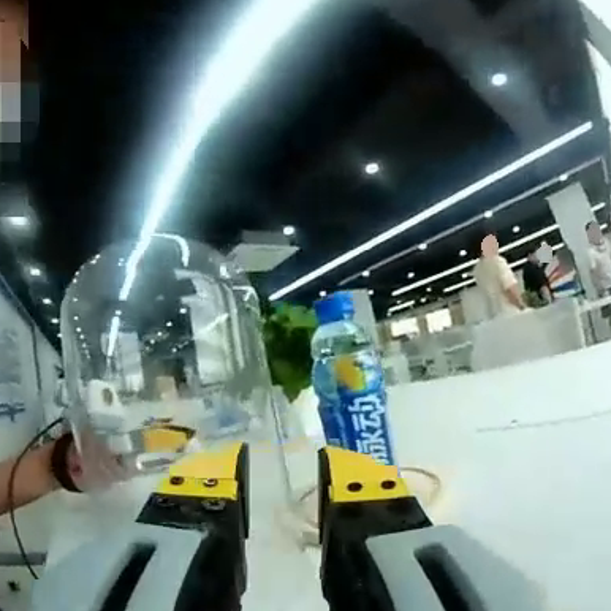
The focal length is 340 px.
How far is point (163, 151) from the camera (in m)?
2.532
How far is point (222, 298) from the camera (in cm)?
21.5
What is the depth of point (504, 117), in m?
2.495
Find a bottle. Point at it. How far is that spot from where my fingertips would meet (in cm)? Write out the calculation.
Where the fingertips would meet: at (312, 421), depth ≈ 12.8 cm
Bottle: at (350, 390), depth ≈ 28.3 cm
Forward = object depth - fingertip depth = 28.3 - 12.8 = 15.5 cm
Right of the fingertips ≈ 4.7 cm
Down from the fingertips ≈ 3.8 cm
Distance = √(forward² + right² + down²) = √(15.5² + 4.7² + 3.8²) = 16.6 cm
